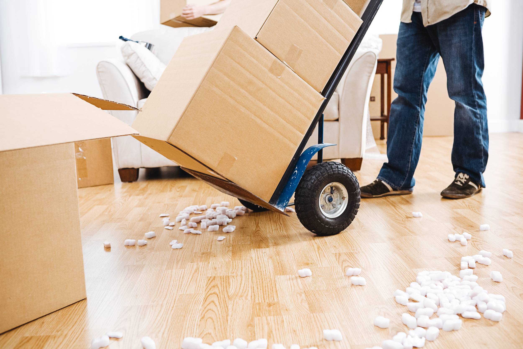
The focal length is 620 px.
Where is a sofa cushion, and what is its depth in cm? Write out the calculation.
Location: (142, 63)
Endpoints: (125, 42), (157, 81)
Apparent size = √((157 - 125)² + (81 - 42)²) = 50 px
True size ≈ 29.2 cm
Depth = focal length · true size / apparent size = 620 · 29.2 / 50 = 362.1 cm
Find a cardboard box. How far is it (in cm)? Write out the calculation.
Location: (228, 111)
Endpoints: (155, 88), (304, 135)
Apparent size = √((304 - 155)² + (135 - 88)²) = 156 px
True size ≈ 57.2 cm
Depth = focal length · true size / apparent size = 620 · 57.2 / 156 = 227.3 cm
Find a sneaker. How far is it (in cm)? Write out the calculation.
Location: (380, 190)
Endpoints: (360, 189), (411, 191)
Apparent size = √((411 - 360)² + (191 - 189)²) = 51 px
True size ≈ 25.0 cm
Depth = focal length · true size / apparent size = 620 · 25.0 / 51 = 303.9 cm
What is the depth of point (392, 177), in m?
3.018
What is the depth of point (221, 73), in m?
2.234
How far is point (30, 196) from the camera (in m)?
1.959
